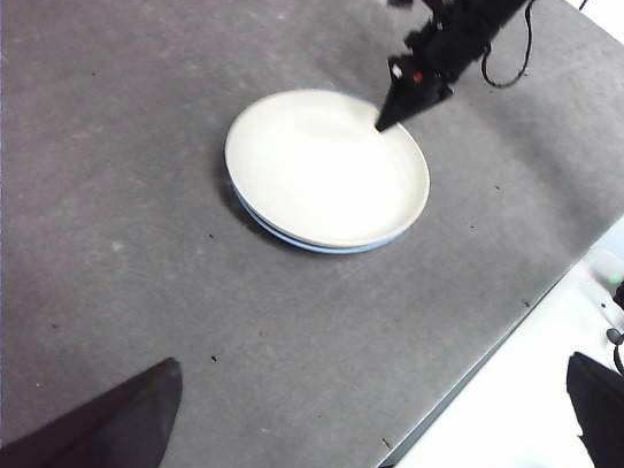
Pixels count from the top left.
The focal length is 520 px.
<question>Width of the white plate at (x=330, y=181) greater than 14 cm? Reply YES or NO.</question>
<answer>YES</answer>
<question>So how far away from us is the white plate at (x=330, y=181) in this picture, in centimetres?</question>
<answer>Its depth is about 55.5 cm.</answer>
